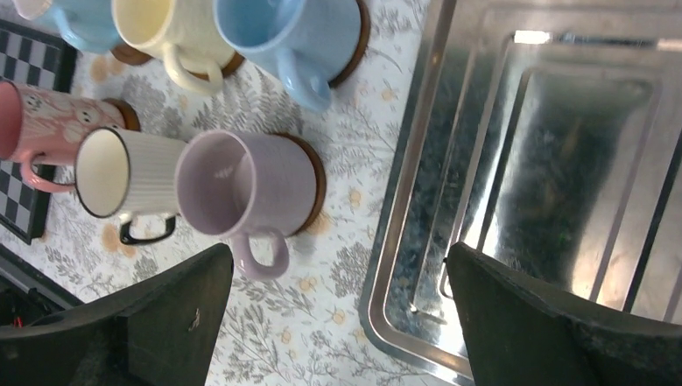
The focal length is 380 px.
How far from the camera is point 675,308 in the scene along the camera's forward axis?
25.3 centimetres

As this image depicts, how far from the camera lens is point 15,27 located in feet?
1.952

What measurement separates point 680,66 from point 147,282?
33.9 centimetres

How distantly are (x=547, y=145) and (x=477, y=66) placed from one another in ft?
0.278

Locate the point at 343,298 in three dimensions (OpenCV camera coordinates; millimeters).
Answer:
(3, 102, 366)

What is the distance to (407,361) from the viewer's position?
1.097 feet

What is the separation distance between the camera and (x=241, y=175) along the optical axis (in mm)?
393

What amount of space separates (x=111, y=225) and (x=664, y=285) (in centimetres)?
60.6

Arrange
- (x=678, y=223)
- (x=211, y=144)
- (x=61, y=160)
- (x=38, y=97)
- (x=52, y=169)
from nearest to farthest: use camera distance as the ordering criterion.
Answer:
(x=678, y=223) → (x=211, y=144) → (x=38, y=97) → (x=61, y=160) → (x=52, y=169)

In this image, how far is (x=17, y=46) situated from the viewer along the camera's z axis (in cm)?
59.3

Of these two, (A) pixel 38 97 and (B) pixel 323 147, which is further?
(A) pixel 38 97

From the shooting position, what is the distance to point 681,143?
10.00 inches

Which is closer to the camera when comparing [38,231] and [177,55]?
[177,55]

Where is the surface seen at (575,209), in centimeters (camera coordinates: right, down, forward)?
(17.6, 1.3, 28.1)

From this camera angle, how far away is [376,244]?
1.143 feet

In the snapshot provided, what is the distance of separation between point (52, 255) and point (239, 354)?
0.390 meters

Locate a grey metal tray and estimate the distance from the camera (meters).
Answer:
(536, 147), 0.293 meters

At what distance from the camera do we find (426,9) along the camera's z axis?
0.332 meters
